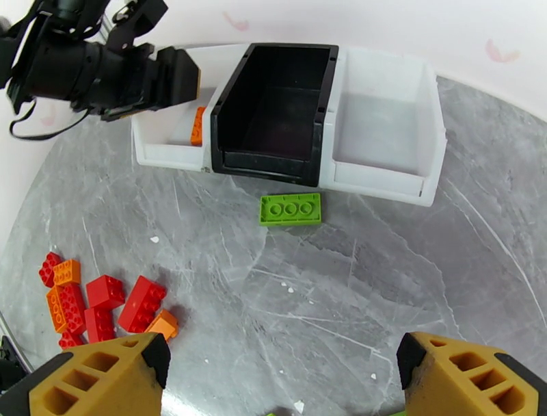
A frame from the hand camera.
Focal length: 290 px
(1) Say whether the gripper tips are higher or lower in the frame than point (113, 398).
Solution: Higher
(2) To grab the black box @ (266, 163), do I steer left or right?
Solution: Left
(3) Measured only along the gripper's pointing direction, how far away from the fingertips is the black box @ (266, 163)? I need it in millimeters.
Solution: Around 228 millimeters
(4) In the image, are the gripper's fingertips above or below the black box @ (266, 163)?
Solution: Below
